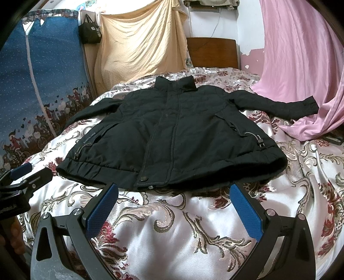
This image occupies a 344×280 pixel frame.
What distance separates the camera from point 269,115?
39.9 cm

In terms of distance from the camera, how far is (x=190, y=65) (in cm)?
155.7

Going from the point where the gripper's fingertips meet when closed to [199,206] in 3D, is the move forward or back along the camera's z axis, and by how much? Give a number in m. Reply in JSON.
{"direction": "forward", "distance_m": 0.058}

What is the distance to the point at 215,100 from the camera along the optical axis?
20.33 inches

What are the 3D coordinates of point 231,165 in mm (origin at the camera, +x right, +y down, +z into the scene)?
(96, 32, 202)

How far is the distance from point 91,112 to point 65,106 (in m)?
0.689

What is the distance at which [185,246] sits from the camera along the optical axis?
0.328 ft

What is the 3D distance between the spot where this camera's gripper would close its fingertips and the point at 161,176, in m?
0.111

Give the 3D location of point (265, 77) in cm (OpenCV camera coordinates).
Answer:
(64.4, -47.2, 65.7)

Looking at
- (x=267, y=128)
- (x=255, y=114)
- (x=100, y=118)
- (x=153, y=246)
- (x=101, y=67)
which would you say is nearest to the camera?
(x=153, y=246)

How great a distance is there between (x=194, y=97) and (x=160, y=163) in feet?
1.363

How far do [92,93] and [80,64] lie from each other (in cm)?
40.3

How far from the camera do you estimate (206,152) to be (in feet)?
0.833

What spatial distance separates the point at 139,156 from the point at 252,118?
0.388 m

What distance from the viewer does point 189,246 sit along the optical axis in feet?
0.327

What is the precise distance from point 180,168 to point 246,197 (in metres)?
0.172

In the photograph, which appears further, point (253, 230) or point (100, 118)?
point (100, 118)

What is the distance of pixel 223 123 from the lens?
12.31 inches

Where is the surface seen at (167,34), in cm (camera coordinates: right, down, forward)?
(-6.1, -135.9, 120.2)

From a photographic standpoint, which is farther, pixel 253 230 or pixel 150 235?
pixel 150 235

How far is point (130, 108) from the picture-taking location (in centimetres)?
53.6

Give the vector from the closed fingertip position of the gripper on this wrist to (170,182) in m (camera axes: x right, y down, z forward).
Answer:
(-0.005, 0.025, 0.085)

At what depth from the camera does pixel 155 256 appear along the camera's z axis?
0.091 meters

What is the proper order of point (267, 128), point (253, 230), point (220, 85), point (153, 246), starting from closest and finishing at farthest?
point (253, 230), point (153, 246), point (267, 128), point (220, 85)

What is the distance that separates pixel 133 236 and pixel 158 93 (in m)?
0.642

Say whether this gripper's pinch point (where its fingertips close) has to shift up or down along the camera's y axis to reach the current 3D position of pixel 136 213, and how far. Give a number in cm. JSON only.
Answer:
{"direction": "down", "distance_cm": 3.8}

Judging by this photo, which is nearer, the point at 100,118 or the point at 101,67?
the point at 100,118
